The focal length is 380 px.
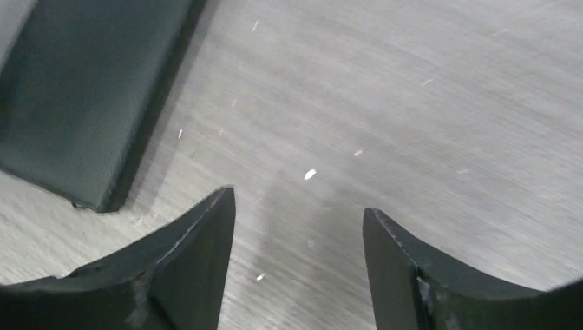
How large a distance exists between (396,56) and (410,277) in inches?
6.05

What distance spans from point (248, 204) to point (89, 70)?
11.3cm

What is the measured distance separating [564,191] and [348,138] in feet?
0.369

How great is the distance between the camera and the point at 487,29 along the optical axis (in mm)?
202

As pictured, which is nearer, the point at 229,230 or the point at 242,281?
the point at 229,230

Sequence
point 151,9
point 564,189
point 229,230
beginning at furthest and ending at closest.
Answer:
point 151,9, point 564,189, point 229,230

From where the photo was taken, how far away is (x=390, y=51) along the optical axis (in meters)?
0.208

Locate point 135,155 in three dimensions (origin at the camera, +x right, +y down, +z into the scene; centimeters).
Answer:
(-8.6, -0.5, 21.1)

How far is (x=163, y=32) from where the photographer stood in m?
0.206

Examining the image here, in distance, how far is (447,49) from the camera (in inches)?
8.01

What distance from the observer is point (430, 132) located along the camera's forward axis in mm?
198

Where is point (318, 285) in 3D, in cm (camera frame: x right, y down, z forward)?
(1.4, 6.3, 19.4)

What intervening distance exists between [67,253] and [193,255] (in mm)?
160

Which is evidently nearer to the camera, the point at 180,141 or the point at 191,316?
the point at 191,316

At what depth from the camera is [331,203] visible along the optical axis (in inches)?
7.88

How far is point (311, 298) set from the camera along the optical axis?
19.4cm

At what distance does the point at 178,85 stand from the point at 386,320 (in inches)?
6.93

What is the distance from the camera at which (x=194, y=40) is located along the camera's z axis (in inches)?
8.94

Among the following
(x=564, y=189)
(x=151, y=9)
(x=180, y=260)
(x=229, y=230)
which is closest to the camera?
(x=180, y=260)

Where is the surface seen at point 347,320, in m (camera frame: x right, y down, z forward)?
(0.029, 0.080, 0.189)

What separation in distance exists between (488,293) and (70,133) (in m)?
0.212

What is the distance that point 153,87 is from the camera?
0.669 ft

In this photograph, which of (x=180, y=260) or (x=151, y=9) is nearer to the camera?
(x=180, y=260)
